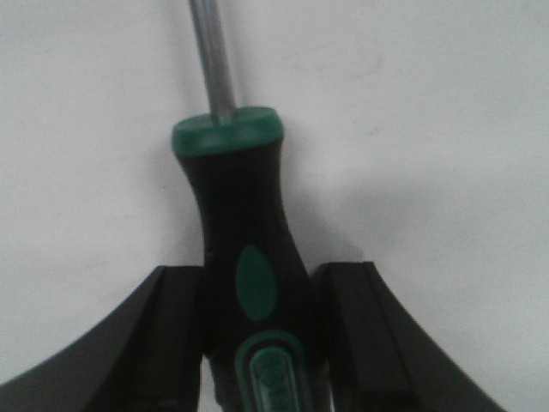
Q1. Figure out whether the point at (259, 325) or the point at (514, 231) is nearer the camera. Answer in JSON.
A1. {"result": "point at (259, 325)"}

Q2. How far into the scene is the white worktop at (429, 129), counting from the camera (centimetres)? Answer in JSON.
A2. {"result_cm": 11.3}

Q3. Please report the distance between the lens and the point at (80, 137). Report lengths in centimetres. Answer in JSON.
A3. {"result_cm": 11.0}

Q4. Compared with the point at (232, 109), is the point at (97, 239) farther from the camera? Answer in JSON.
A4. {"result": true}

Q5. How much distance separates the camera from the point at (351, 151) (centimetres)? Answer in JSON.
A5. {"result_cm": 11.3}

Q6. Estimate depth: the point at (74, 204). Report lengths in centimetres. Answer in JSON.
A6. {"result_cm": 11.6}

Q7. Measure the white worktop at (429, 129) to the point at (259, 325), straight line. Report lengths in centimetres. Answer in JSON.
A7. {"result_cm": 6.7}

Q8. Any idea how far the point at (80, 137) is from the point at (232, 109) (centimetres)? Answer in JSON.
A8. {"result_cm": 4.4}

